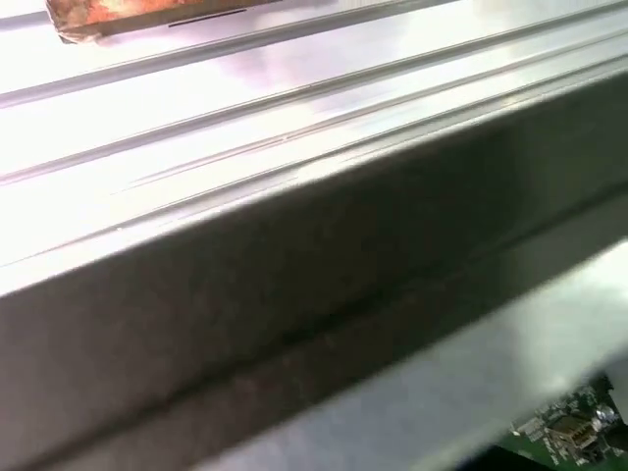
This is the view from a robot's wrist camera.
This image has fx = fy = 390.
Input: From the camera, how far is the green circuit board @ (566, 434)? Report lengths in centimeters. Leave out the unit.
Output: 17.9
